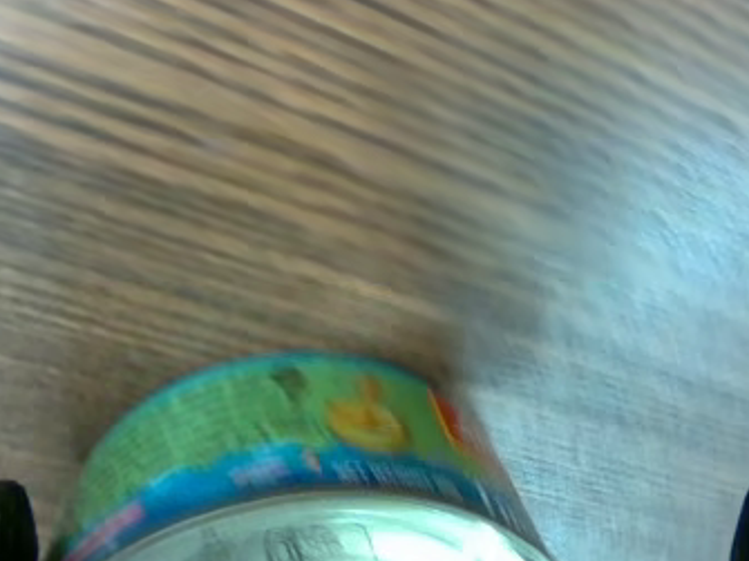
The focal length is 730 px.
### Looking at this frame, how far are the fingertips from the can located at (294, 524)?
about 0.8 in

